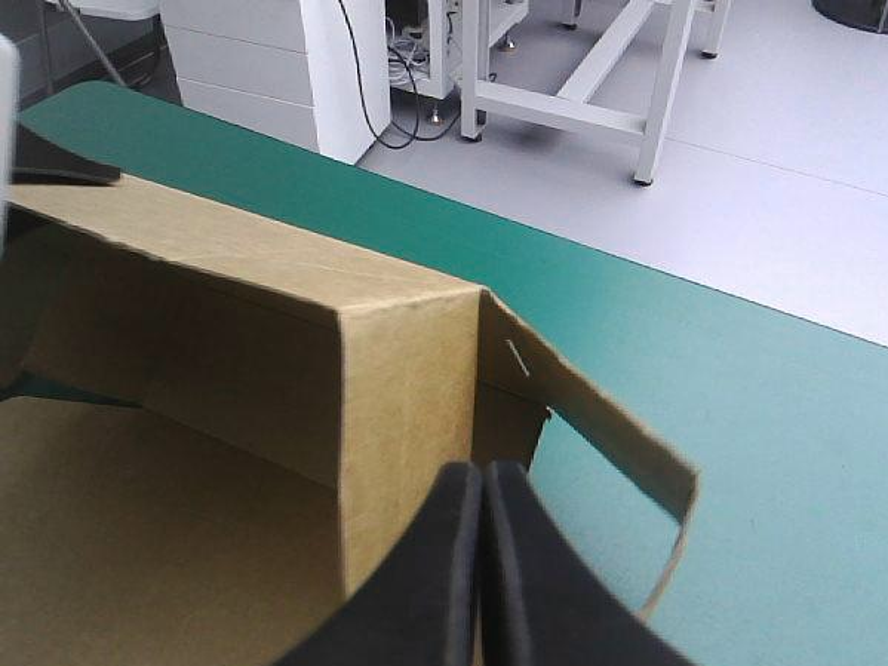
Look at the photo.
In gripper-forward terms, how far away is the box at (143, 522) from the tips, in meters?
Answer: around 0.253 meters
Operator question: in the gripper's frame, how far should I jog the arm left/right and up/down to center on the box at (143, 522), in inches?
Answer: left by 7.6 inches, down by 7.3 inches
